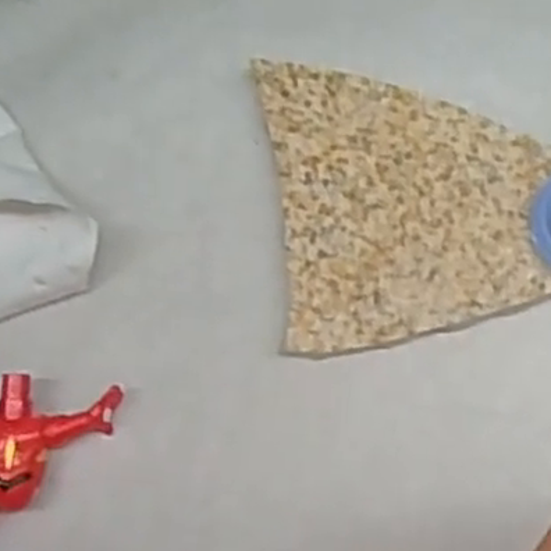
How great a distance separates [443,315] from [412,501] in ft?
0.15

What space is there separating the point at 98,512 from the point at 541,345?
12.0 centimetres

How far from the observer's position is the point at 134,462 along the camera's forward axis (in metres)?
0.26

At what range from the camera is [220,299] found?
0.27m

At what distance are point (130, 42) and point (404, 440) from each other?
140 mm

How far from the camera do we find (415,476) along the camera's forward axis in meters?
0.25

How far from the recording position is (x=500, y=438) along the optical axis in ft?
0.83

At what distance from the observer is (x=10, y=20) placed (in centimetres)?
30.0

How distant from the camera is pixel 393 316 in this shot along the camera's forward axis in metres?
0.26

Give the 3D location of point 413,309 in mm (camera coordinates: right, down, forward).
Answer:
(36, 9, 259)

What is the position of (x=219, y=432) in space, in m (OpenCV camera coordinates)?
(-0.014, 0.039, 0.260)

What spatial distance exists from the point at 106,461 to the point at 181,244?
0.194ft

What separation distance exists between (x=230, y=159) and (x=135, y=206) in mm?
29

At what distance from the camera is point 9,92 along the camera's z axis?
29.1 centimetres

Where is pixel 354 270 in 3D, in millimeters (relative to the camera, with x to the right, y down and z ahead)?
(21, -2, 264)

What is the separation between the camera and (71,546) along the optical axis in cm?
25.6

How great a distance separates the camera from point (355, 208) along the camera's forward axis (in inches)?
10.58
